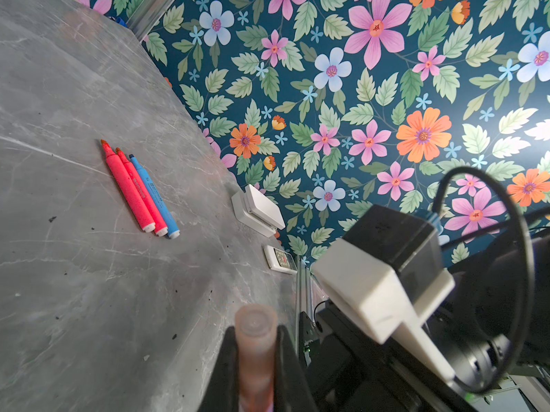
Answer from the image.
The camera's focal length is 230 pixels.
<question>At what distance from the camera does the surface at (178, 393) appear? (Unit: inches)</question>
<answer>Somewhere near 8.2 inches.</answer>
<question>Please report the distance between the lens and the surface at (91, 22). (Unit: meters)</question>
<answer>It's about 0.404 meters away.</answer>
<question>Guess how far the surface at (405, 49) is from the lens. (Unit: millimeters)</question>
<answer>That's 545 millimeters.</answer>
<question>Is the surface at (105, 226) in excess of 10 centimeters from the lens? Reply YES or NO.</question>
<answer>YES.</answer>
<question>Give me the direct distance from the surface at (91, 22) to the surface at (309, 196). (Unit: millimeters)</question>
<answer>Around 590 millimeters, point to point.</answer>
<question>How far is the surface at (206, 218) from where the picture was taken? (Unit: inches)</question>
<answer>15.7 inches.</answer>
